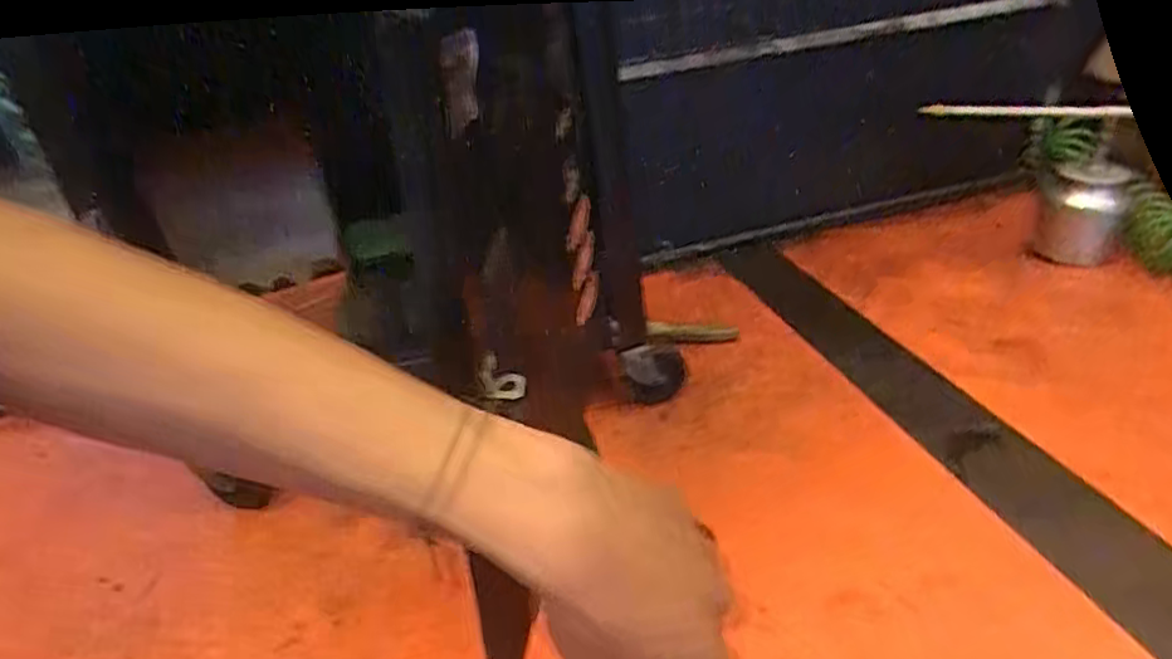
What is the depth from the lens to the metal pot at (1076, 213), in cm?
107.0
